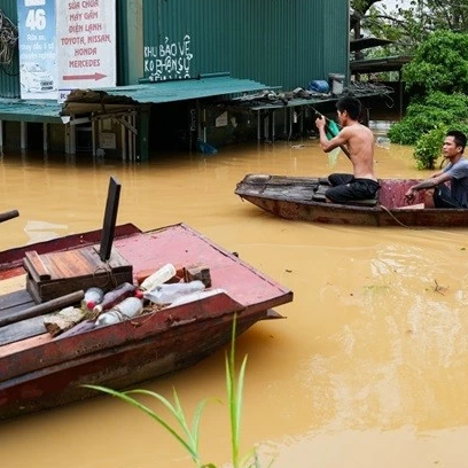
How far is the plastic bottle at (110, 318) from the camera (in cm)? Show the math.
Edge pixels: (95, 324), (122, 314)
True span ~ 18.7 cm
Span in pixels = sqrt((122 - 95)**2 + (324 - 314)**2) = 29 px
Focal length ~ 740 px
Distance from the camera = focal length * true span / span in pixels = 740 * 18.7 / 29 = 477.2 cm
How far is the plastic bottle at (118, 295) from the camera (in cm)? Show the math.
Edge pixels: (99, 310), (137, 286)
True span ~ 30.8 cm
Span in pixels = sqrt((137 - 99)**2 + (310 - 286)**2) = 45 px
Distance from the camera = focal length * true span / span in pixels = 740 * 30.8 / 45 = 506.5 cm
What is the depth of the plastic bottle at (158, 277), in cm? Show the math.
Edge pixels: (141, 290), (174, 266)
True span ~ 29.6 cm
Span in pixels = sqrt((174 - 141)**2 + (290 - 266)**2) = 41 px
Distance from the camera = focal length * true span / span in pixels = 740 * 29.6 / 41 = 534.2 cm
